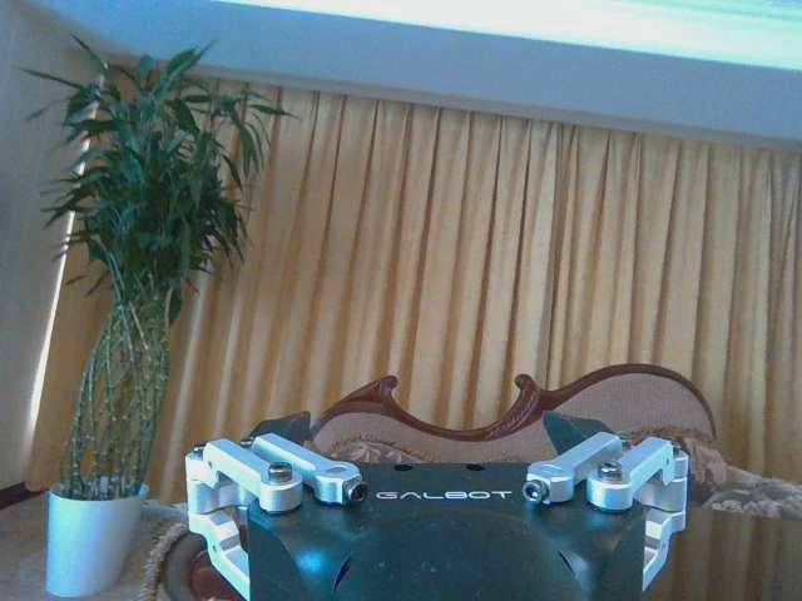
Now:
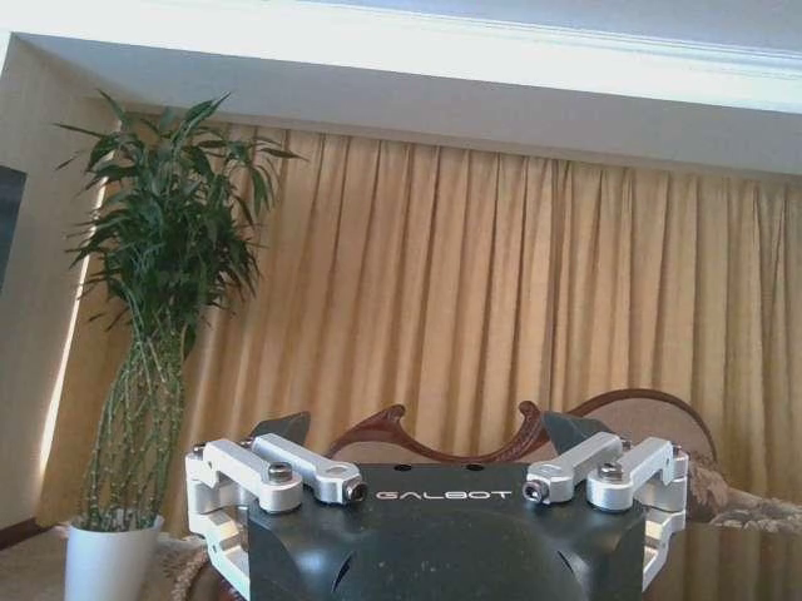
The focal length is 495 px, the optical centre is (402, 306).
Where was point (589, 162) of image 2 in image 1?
[597, 126]
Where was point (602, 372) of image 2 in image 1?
[601, 346]
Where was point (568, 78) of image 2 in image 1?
[578, 31]
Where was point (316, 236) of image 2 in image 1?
[309, 199]
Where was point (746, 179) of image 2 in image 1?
[761, 148]
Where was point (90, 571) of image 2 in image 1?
[73, 539]
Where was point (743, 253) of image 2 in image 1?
[753, 226]
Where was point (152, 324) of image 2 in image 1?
[134, 289]
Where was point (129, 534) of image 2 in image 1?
[113, 502]
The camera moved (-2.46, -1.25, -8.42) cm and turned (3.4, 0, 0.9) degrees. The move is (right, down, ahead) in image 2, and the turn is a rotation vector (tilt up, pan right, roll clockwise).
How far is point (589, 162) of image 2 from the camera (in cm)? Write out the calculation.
Same point in image 1: (597, 126)
Lens distortion: small
Corrected for the turn = (597, 126) rotated by (-3.4, 0, -0.9) degrees = (591, 156)
Disparity in y = 156 - 162 = -6 px, too small to triangulate
Depth ~ 278.2 cm
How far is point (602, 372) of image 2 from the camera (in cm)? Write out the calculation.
Same point in image 1: (601, 346)
Lens distortion: small
Corrected for the turn = (601, 346) rotated by (-3.4, 0, -0.9) degrees = (603, 373)
Disparity in x = 603 - 602 = 1 px, too small to triangulate
Depth ~ 263.3 cm
